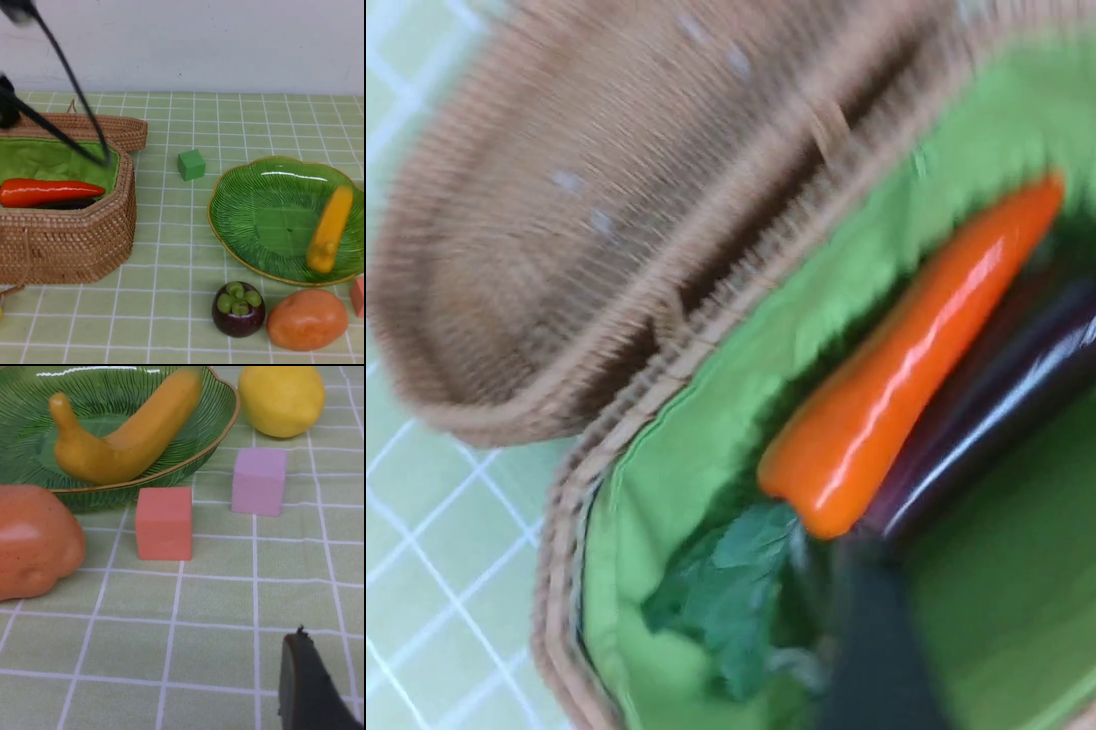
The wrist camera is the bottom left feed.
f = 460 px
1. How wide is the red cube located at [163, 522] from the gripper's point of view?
3.5 cm.
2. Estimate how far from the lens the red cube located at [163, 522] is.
27.9 cm.
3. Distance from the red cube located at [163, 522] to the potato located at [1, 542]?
9.4 cm.
